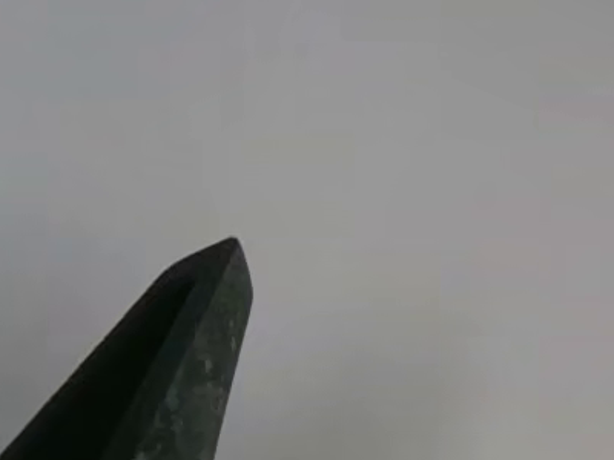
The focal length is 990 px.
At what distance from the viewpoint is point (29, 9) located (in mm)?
420

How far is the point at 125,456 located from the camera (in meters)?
0.090

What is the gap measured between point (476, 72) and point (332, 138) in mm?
59

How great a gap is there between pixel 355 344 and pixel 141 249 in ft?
0.273

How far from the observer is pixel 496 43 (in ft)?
1.222

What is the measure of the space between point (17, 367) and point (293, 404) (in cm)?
9.3

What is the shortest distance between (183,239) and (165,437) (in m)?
0.265

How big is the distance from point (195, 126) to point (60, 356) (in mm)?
95

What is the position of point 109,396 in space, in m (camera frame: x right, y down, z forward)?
(-0.018, 0.016, 0.099)

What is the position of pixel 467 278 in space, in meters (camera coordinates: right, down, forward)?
(0.054, 0.016, 0.331)

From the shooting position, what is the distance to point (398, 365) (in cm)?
32.2

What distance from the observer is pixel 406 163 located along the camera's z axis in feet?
1.170

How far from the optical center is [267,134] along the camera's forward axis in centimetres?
37.4

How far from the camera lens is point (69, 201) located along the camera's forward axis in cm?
37.6

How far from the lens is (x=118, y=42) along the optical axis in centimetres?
40.5

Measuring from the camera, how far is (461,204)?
1.130ft

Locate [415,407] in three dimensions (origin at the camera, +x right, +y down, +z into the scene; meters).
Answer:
(0.035, 0.056, 0.314)
